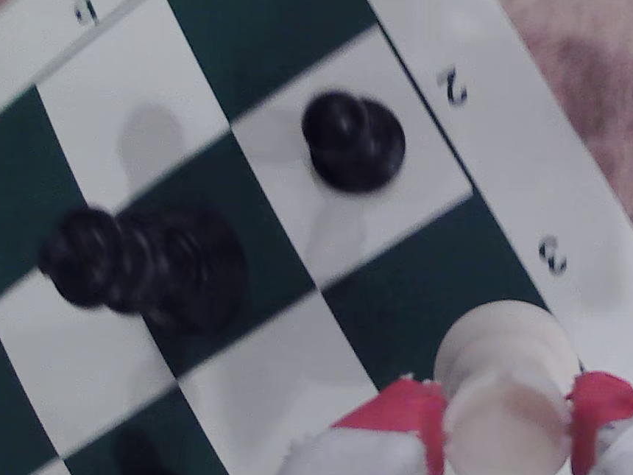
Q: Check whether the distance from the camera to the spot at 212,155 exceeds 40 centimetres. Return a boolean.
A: False
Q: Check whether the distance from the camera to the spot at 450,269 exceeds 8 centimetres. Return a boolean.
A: True
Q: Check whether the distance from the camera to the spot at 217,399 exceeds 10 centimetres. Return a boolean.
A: True
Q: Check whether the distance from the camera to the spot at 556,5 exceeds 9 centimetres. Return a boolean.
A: True
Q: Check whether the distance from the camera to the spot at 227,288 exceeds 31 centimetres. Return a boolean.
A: False
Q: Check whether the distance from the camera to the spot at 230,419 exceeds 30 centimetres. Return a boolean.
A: False
